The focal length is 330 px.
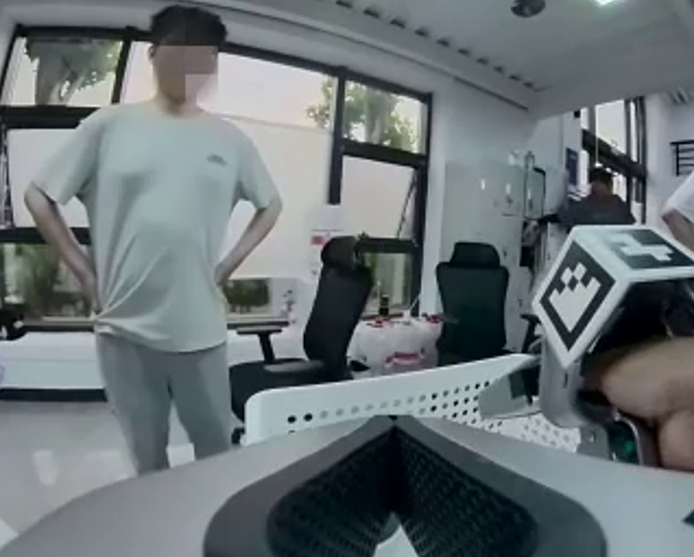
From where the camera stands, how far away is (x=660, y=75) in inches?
69.02

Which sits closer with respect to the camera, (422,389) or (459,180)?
(422,389)

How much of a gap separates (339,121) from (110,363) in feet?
7.89

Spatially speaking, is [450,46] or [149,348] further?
[450,46]

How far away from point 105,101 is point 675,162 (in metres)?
8.79

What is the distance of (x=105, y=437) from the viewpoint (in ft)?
5.33

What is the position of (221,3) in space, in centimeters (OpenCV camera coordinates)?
(-91.7, -186.1, 180.1)

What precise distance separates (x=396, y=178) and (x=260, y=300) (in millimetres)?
1633

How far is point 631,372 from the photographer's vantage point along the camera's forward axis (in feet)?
0.44

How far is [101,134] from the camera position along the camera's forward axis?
0.74 m

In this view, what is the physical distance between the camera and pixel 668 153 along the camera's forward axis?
460.1cm

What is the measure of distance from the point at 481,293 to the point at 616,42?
7.932 ft

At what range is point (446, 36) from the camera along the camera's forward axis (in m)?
2.31

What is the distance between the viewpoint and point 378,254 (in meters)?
3.05

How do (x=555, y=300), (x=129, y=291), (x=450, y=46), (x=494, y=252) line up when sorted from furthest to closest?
(x=450, y=46), (x=494, y=252), (x=129, y=291), (x=555, y=300)

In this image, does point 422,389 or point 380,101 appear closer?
point 422,389

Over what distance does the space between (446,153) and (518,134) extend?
110.1 cm

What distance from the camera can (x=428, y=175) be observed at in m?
2.96

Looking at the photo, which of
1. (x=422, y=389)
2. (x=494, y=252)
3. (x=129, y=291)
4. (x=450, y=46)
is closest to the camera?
(x=422, y=389)

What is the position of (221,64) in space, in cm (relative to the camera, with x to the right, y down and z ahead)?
(-100.8, -162.8, 221.2)

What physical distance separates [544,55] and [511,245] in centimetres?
180.8

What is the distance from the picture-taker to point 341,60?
2.39m

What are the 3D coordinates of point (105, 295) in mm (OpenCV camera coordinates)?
(-660, 54, 815)
